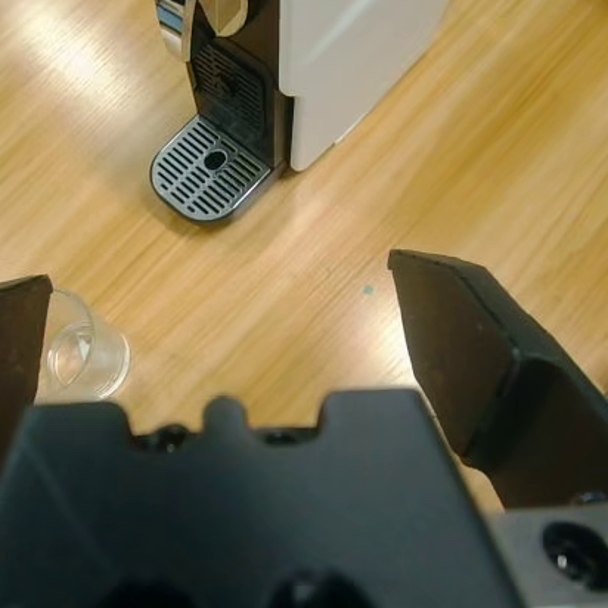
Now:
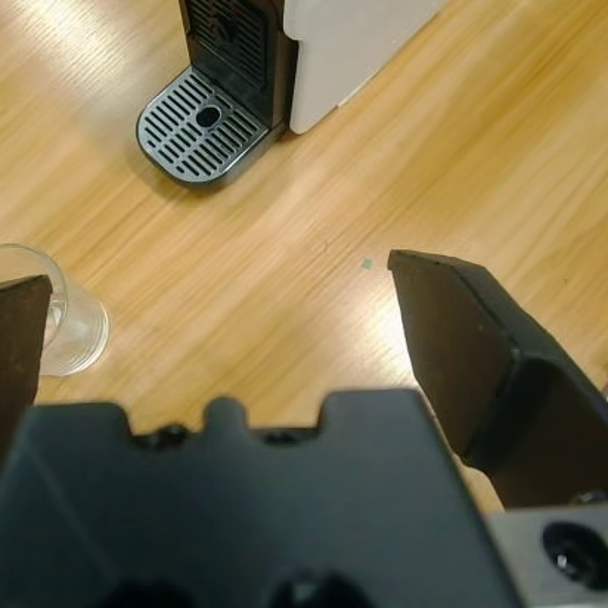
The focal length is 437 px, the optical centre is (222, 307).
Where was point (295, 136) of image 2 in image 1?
[296, 173]
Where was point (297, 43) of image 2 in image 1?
[292, 97]
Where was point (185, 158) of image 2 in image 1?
[195, 198]
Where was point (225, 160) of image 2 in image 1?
[231, 198]
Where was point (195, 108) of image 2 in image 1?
[203, 153]
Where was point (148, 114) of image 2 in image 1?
[160, 160]
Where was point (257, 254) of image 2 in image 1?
[265, 283]
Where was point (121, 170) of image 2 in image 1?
[137, 210]
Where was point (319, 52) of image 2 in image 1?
[313, 100]
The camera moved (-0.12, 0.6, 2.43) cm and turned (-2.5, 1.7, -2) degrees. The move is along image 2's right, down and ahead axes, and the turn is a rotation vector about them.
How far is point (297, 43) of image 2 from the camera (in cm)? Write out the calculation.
In image 1: (292, 97)
Lens distortion: small
Without the rotation = (292, 97) rotated by (2.5, -1.7, 2) degrees = (288, 76)
Disparity in y = 76 - 43 = 33 px
Pixels from centre = 76 - 307 = -231 px
Depth = (focal length * move down - pixels from centre * move ahead) / disparity = (437 * 0.6 - (-231) * 2.43) / 33 = (262.2 - (-561.33)) / 33 = 823.53 / 33 = 25.0 cm
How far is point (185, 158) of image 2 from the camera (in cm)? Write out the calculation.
In image 1: (195, 198)
Lens distortion: small
Without the rotation = (195, 198) rotated by (2.5, -1.7, 2) degrees = (186, 176)
Disparity in y = 176 - 158 = 18 px
Pixels from centre = 176 - 307 = -131 px
Depth = (focal length * move down - pixels from centre * move ahead) / disparity = (437 * 0.6 - (-131) * 2.43) / 18 = (262.2 - (-318.33)) / 18 = 580.53 / 18 = 32.3 cm
